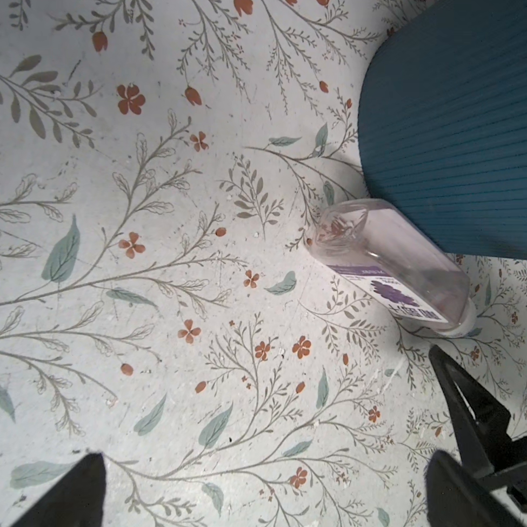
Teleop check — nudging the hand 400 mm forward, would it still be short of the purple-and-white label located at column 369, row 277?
No
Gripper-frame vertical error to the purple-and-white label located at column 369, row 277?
38 mm down
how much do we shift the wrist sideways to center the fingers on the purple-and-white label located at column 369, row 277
80 mm right
